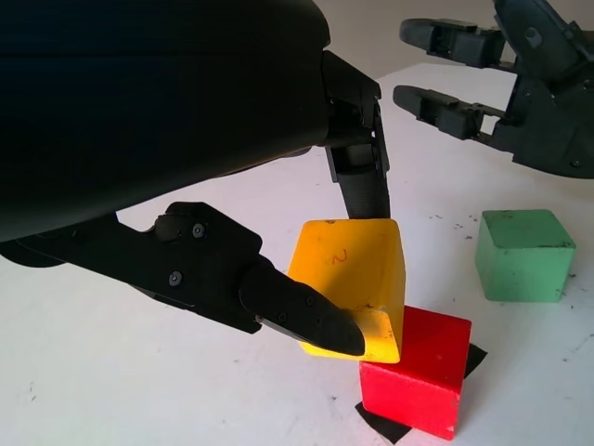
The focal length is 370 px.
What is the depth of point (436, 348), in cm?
18.4
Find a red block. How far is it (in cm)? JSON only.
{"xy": [415, 392], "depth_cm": 17.8}
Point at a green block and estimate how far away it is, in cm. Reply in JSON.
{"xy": [524, 250], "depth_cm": 23.5}
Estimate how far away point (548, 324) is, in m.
0.237
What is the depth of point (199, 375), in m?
0.251
